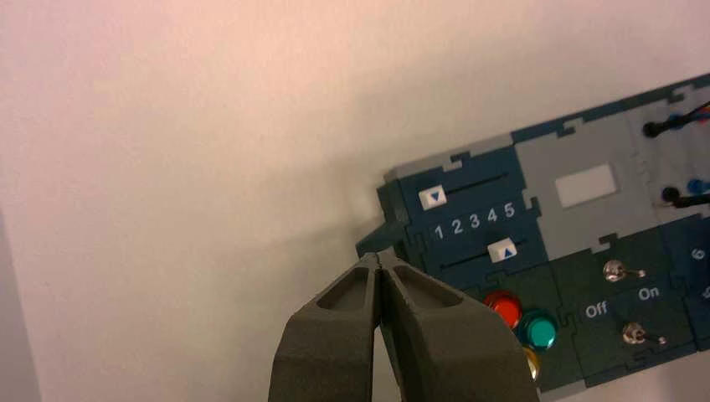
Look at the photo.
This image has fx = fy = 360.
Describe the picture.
A dark gripper is held near a panel of sliders, buttons, switches and plugged-in cables on a pale surface.
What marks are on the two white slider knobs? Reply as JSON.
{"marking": "triangle", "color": "blue"}
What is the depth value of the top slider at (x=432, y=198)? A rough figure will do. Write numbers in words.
Twenty-eight centimetres
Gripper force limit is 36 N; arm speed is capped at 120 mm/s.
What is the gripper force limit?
The gripper force limit is 36 N.
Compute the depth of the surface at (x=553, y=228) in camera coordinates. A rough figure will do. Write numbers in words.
Twenty-nine centimetres
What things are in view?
A gripper, a control panel with sliders, colored buttons, toggle switches and cables, and a pale surface are in view.
